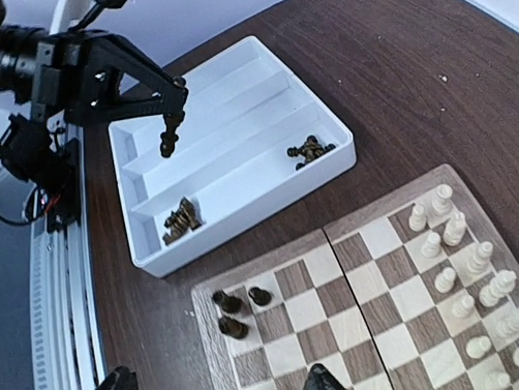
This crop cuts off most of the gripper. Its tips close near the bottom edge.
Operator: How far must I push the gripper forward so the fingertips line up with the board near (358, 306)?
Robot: 143 mm.
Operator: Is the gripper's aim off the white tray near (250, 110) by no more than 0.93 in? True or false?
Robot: False.
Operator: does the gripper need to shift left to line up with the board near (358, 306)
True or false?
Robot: False.
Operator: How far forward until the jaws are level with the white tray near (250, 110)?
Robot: 412 mm.
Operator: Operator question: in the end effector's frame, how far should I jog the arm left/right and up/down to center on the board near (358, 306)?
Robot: 118 mm right / 103 mm down.
